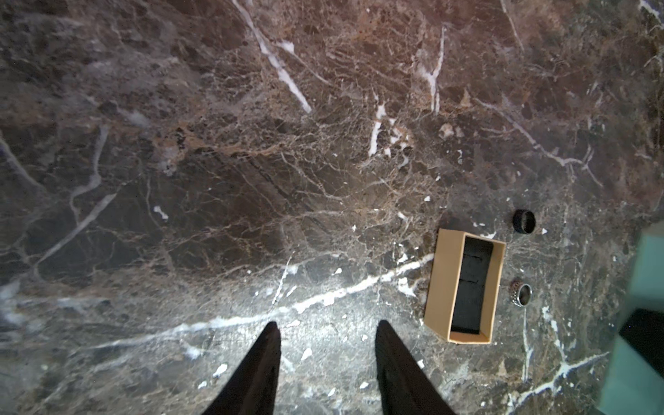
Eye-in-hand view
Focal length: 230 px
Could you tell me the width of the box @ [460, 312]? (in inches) 2.1
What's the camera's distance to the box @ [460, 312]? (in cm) 18.6
